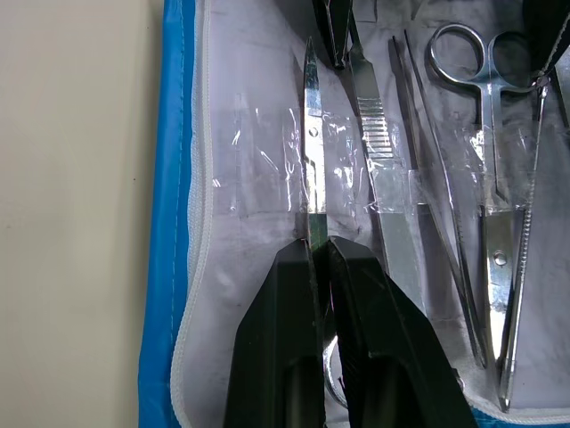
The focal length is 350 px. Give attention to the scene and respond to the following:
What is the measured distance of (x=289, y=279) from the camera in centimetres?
7.3

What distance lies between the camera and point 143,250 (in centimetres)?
11.6

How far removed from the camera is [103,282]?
117mm

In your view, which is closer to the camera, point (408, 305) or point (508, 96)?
point (408, 305)

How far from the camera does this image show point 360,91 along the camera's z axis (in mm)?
124

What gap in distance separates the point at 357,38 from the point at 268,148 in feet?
0.18

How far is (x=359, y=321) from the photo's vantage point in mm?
64

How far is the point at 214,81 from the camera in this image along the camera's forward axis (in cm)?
12.4

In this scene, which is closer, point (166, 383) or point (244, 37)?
point (166, 383)

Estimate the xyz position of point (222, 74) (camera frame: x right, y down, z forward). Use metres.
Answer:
(-0.022, -0.050, 0.125)

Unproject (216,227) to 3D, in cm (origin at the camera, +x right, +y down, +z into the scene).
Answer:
(-2.2, 0.5, 11.4)

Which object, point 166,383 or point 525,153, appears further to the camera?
point 525,153

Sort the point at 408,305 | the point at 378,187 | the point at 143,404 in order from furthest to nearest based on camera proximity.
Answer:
the point at 378,187 → the point at 143,404 → the point at 408,305

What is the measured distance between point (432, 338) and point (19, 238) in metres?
0.13

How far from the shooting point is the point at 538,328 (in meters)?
0.11

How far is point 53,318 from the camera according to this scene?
116 millimetres

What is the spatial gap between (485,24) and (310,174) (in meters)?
0.10

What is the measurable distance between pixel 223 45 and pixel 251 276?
0.08 meters

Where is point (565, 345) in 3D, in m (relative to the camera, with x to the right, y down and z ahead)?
(0.088, 0.041, 0.108)

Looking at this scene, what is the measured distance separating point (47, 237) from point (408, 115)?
134 mm

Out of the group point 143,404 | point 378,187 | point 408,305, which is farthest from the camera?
point 378,187

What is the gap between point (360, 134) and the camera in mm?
119
